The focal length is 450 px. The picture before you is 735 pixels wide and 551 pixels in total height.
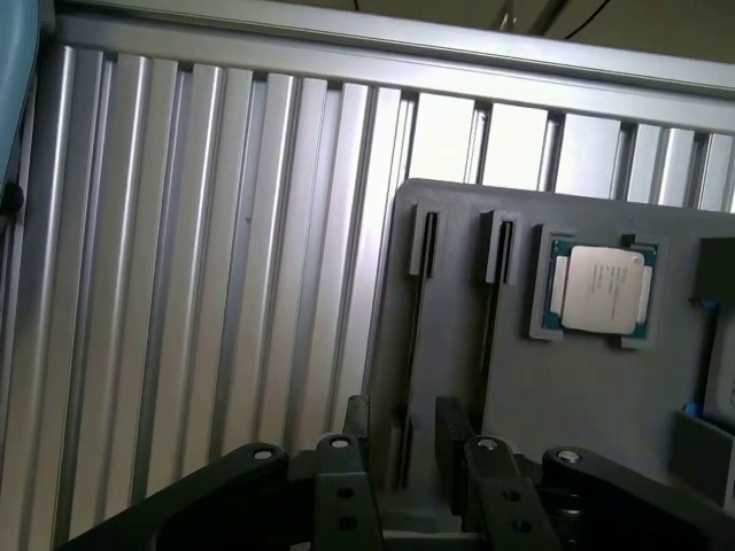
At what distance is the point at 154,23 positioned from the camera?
0.239 metres

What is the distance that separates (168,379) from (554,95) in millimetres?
259

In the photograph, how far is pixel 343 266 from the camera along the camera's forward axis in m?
0.245

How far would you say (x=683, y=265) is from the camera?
0.773ft

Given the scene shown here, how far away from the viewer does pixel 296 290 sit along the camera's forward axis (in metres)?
0.246

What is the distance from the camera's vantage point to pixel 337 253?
9.64 inches

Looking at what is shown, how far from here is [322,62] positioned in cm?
23.9

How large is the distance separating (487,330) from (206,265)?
15.3 centimetres

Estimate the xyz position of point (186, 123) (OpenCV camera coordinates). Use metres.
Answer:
(-0.098, -0.086, 0.244)

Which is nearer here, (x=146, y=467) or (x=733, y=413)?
(x=733, y=413)

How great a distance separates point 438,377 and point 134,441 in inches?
6.68

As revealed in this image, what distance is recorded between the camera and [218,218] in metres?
0.244

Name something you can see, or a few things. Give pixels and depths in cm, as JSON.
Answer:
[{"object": "CPU", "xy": [597, 287], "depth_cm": 22.3}]

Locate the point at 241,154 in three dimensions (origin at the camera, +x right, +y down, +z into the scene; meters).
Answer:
(-0.067, -0.068, 0.242)

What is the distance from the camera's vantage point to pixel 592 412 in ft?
0.785

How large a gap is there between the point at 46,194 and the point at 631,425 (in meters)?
0.338
